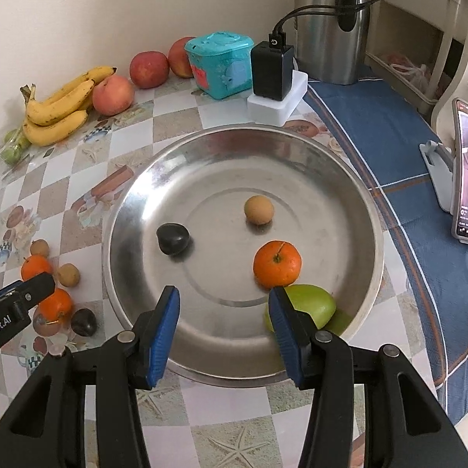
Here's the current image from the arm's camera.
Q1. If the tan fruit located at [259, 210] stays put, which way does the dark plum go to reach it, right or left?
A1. right

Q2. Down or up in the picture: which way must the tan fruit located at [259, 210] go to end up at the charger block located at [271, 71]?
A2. up

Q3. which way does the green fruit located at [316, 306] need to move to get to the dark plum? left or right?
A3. left

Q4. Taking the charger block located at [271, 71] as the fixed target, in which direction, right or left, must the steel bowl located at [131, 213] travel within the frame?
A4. right

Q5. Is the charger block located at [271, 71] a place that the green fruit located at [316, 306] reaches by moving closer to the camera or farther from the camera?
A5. farther

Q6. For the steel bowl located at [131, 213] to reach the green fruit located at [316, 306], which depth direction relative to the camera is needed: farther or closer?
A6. closer

